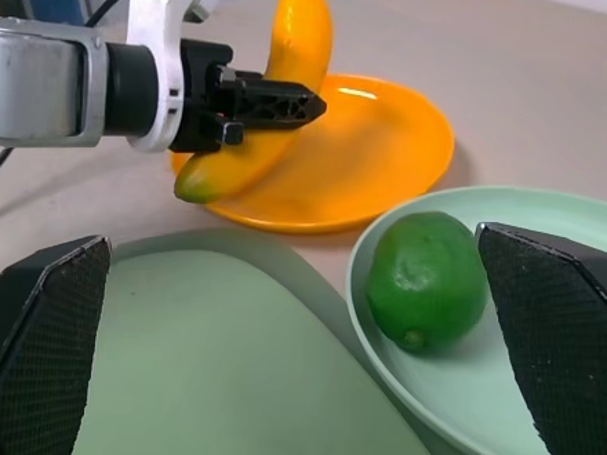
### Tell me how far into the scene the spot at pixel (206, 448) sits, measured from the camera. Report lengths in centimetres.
The depth is 22.7 centimetres.

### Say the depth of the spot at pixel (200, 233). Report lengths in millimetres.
I'd say 340 millimetres.

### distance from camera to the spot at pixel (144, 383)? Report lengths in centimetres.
It's about 25.1 centimetres away.

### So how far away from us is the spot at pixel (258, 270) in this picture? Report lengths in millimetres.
313 millimetres.

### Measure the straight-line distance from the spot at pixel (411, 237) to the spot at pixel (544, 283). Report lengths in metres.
Best guess: 0.177 metres.

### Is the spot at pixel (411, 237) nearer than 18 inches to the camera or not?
yes

